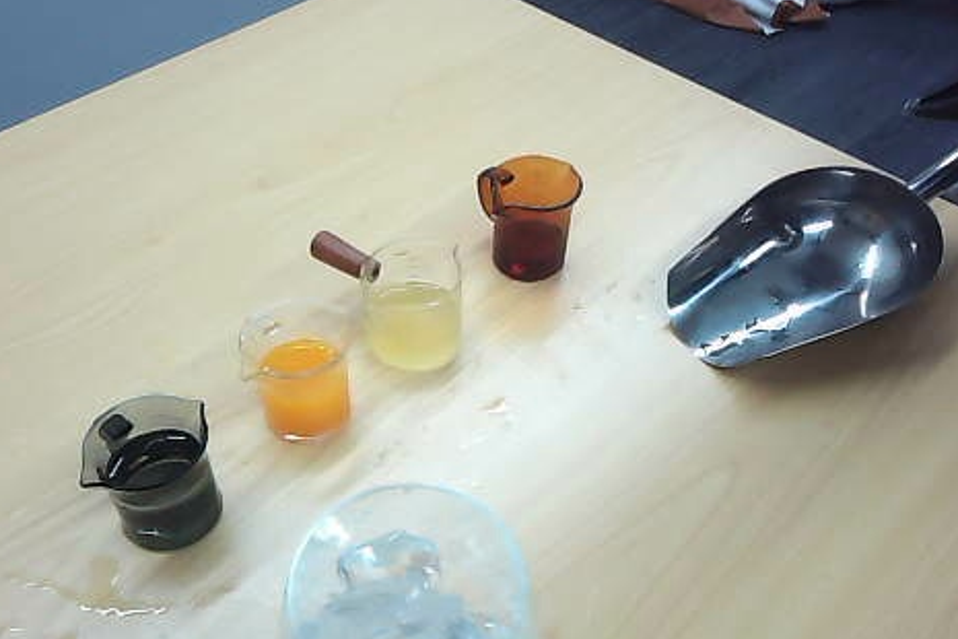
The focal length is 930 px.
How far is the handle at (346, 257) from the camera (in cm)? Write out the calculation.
Physical size ~ 4.8 cm
Edges: (312, 240), (378, 273)
Size in the image = sqrt((378 - 312)**2 + (273 - 240)**2) = 74 px
Distance from the camera = focal length * physical size / size in the image = 930 * 4.8 / 74 = 60.3 cm
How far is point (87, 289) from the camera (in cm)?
61.5
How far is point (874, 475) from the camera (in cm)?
52.4
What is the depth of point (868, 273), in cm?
57.6
